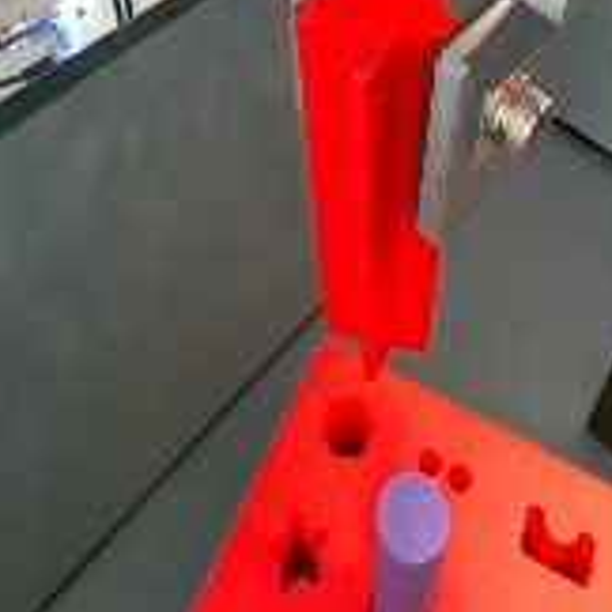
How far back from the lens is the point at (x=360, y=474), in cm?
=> Its depth is about 38.5 cm.
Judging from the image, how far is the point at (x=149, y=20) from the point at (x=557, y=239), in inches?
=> 15.0 in or so.
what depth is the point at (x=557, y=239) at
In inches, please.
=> Its depth is about 20.9 in.
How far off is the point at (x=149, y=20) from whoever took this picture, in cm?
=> Around 45.7 cm.
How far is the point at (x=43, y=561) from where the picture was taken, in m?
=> I'd estimate 0.406 m.
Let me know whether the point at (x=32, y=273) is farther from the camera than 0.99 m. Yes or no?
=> No.
